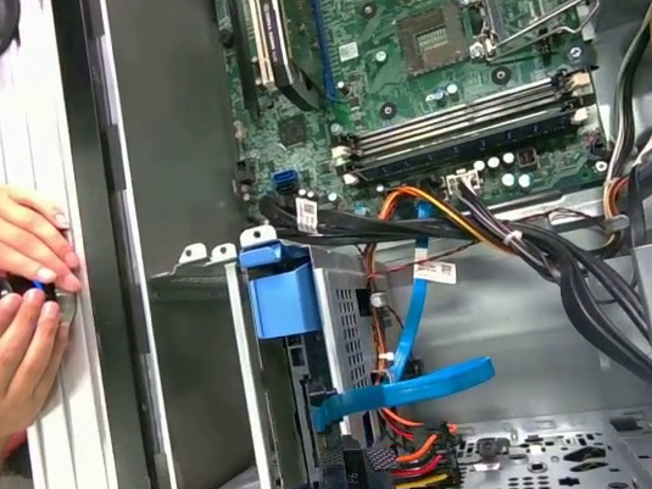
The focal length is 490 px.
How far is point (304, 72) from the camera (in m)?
0.307
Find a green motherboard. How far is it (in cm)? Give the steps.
Pixel: (393, 57)
Endpoints: (232, 102), (590, 87)
Size in pixels = sqrt((590 - 232)**2 + (102 - 87)**2) = 358 px
Real size ~ 25.1 cm
Distance = focal length * real size / size in pixels = 490 * 25.1 / 358 = 34.4 cm
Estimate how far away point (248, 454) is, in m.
0.307
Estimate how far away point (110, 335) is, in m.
0.218
